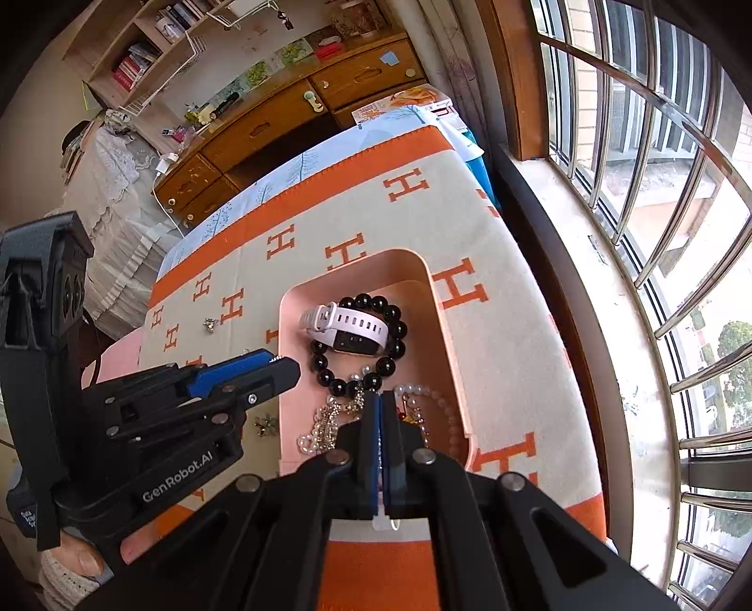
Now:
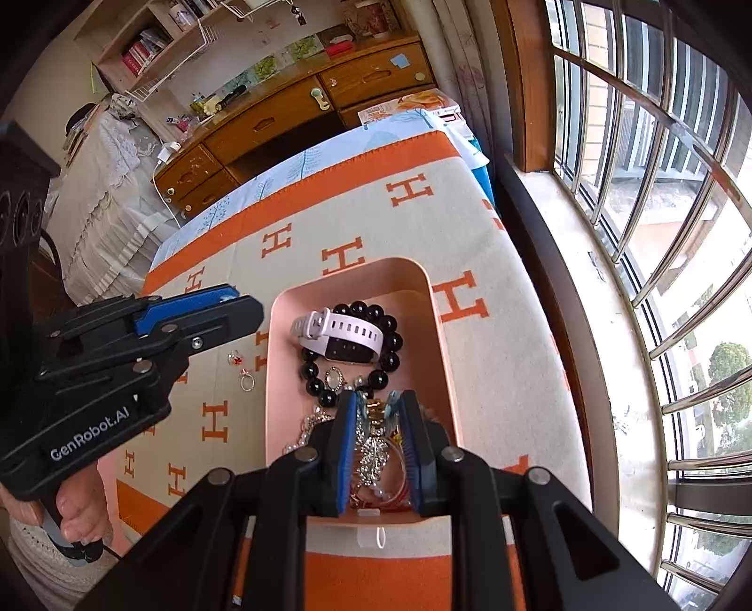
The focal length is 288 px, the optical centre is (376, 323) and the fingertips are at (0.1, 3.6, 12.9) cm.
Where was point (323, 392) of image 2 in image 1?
[333, 381]
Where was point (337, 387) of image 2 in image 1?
[347, 376]
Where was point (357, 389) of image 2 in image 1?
[365, 377]
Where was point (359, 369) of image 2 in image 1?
[366, 360]
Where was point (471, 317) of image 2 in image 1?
[471, 302]
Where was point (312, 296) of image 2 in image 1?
[318, 291]
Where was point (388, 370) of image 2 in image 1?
[395, 357]
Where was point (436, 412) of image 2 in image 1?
[442, 395]
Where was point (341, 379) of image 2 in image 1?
[350, 369]
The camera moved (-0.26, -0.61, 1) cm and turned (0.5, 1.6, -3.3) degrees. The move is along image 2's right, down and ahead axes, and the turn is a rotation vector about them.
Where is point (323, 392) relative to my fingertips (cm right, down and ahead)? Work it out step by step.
Match in image 1: (333, 381)
Lens distortion: too large to triangulate
Depth ~ 21.4 cm
Right of the camera ~ -4.1 cm
Down from the camera ~ 5.2 cm
From the fingertips = (right, down, depth) - fingertips = (-4.1, 5.2, 21.4) - (0.1, 3.6, 12.9) = (-4.2, 1.6, 8.5) cm
Between the fingers? no
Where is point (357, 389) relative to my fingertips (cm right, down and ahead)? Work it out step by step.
Match in image 1: (365, 377)
Lens distortion: too large to triangulate
Depth ~ 20.7 cm
Right of the camera = (x - centre x) * depth / focal length = (357 - 376) * 20.7 / 288 = -1.4 cm
Down from the camera = (y - centre y) * depth / focal length = (389 - 323) * 20.7 / 288 = 4.7 cm
From the fingertips = (right, down, depth) - fingertips = (-1.4, 4.7, 20.7) - (0.1, 3.6, 12.9) = (-1.5, 1.1, 7.8) cm
Between the fingers? no
